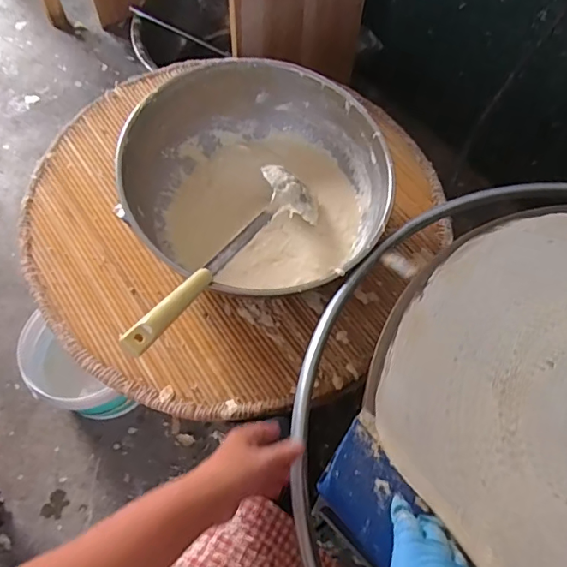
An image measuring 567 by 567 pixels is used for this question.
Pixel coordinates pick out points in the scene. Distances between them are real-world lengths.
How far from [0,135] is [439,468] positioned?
4.615 feet

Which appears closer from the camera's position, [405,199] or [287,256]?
[287,256]

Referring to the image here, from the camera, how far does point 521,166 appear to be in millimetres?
1232

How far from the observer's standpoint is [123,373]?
0.658m

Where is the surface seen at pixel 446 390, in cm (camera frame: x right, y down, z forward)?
(16.5, 10.9, 51.2)

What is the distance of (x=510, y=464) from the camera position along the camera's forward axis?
18.78 inches

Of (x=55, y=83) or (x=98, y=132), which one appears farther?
(x=55, y=83)

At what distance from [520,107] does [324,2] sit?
1.635 feet

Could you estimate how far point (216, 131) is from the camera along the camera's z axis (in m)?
0.781

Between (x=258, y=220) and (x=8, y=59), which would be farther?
(x=8, y=59)

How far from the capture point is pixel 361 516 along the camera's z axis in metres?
0.375

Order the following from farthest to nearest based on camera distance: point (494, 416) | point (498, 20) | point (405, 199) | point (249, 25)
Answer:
point (498, 20), point (249, 25), point (405, 199), point (494, 416)

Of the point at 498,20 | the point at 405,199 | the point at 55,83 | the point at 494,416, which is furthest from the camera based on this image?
the point at 55,83

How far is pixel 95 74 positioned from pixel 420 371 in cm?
137.2

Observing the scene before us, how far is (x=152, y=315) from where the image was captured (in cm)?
52.0

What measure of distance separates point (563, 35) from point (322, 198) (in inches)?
25.97

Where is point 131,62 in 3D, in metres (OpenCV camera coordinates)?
(-0.458, -0.667, 1.529)

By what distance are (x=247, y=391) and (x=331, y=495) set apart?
0.916ft

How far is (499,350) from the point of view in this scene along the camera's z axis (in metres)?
0.533

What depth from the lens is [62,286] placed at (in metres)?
0.714

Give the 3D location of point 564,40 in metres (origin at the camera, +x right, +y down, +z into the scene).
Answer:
(0.556, -0.482, 1.006)

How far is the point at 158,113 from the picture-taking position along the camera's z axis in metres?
0.678

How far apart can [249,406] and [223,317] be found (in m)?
0.129
